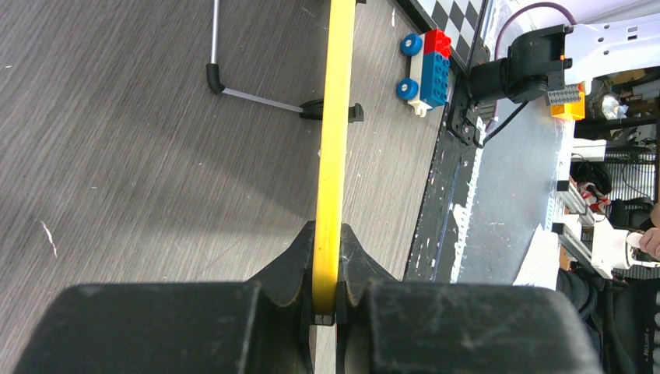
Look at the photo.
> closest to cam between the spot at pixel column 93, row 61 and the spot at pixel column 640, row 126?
The spot at pixel column 93, row 61
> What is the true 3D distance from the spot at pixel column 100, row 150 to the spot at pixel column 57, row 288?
9.8 cm
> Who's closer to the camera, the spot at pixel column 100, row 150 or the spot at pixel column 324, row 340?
The spot at pixel column 324, row 340
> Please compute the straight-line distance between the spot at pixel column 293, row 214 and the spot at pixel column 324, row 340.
23.9 cm
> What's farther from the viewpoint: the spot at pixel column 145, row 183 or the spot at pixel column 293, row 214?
The spot at pixel column 293, row 214
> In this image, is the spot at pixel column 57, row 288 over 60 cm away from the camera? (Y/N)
N
